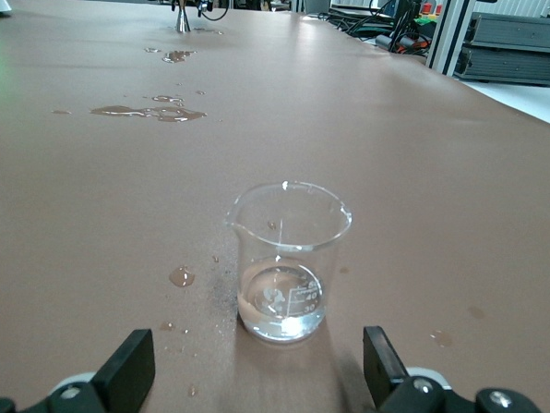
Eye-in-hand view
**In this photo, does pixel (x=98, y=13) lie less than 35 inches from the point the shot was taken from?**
No.

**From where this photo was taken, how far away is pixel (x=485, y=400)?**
94 millimeters.

